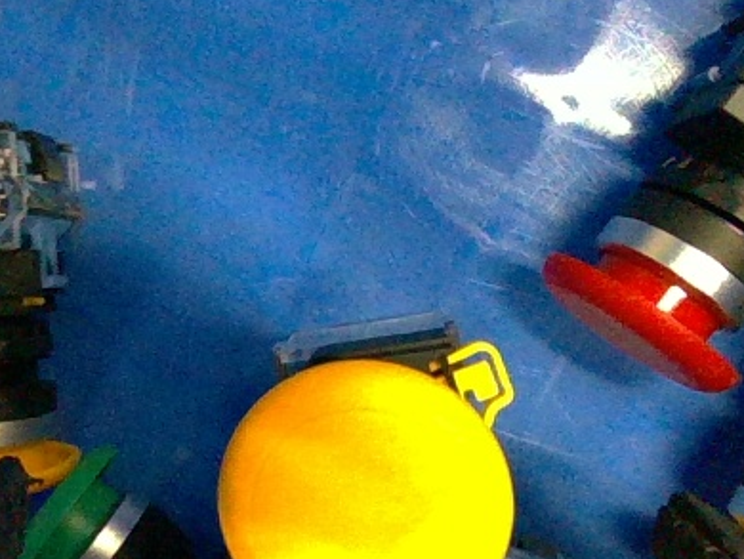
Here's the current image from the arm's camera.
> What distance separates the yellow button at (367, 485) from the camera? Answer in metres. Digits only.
0.096
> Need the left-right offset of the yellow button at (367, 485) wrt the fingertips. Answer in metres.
right 0.003
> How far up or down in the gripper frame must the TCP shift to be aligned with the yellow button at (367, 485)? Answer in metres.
up 0.005
